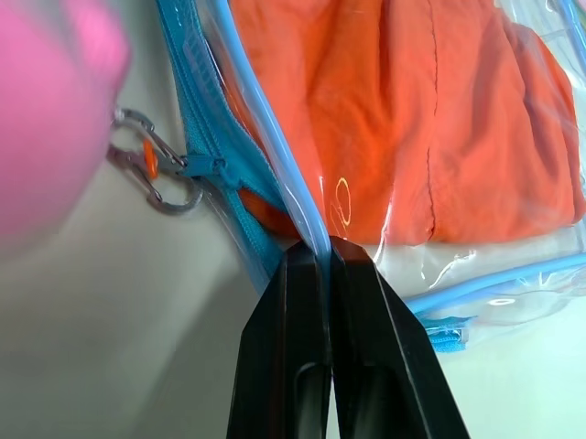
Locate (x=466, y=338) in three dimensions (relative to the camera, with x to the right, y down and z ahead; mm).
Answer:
(63, 42, 127)

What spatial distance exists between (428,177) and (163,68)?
91 mm

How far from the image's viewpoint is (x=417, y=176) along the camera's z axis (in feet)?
0.394

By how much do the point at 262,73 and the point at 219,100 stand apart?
19 mm

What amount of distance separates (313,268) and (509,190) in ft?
0.359

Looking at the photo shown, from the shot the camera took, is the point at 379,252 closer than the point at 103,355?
No

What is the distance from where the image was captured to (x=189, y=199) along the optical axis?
0.320 ft

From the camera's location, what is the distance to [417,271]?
0.120m

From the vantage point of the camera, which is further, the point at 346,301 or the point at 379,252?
the point at 379,252

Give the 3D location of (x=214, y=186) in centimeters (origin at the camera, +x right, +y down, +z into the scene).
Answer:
(-2.0, -0.9, 9.9)

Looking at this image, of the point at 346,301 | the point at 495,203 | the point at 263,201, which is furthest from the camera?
the point at 495,203

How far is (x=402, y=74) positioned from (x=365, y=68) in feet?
0.049

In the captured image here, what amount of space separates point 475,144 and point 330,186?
0.069 m

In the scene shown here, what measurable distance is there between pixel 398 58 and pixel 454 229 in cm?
6.2

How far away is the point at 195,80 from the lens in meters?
0.099

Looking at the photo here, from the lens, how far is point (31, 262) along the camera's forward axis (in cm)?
7.9

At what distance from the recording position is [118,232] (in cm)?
8.8

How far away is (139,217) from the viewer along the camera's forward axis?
92mm

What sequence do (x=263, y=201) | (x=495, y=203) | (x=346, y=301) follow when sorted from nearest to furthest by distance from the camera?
(x=346, y=301) → (x=263, y=201) → (x=495, y=203)

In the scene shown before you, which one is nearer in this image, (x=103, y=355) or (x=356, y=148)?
(x=103, y=355)

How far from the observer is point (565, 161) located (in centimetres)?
16.4

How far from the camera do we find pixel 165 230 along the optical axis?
3.70 inches

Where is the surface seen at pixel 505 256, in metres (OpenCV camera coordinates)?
(0.084, 0.014, 0.140)
